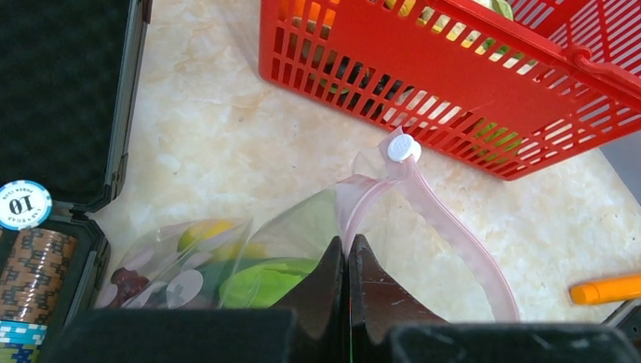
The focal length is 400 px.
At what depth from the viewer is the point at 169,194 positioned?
429 millimetres

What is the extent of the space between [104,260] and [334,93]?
0.31 metres

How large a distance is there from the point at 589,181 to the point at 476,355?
0.72m

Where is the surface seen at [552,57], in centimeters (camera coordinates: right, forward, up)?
(19.9, 33.2, 10.7)

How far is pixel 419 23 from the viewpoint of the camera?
0.36 metres

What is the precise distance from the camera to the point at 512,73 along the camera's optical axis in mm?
377

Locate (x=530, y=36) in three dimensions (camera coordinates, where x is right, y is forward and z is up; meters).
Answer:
(0.175, 0.323, 0.121)

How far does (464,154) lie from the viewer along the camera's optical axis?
52.9 centimetres

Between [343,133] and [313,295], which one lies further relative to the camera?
[343,133]

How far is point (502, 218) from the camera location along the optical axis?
0.54 meters

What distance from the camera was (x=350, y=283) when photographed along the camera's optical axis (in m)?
0.10

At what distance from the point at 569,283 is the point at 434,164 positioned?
24.9 cm

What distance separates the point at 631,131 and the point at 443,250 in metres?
0.24

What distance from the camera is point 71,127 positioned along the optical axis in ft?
1.15

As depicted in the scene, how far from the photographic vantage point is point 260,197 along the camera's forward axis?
0.46 m

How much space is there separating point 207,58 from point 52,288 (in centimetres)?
31.3

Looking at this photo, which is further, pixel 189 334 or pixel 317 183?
pixel 317 183

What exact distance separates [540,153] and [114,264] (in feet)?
1.59

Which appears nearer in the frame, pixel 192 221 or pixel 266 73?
pixel 192 221

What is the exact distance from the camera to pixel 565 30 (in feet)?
1.89

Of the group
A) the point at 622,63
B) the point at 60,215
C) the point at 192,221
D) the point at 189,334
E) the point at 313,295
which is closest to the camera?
the point at 189,334

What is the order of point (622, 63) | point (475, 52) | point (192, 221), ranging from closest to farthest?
point (475, 52), point (192, 221), point (622, 63)

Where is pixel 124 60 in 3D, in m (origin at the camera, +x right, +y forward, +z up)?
(-0.152, 0.324, 0.093)
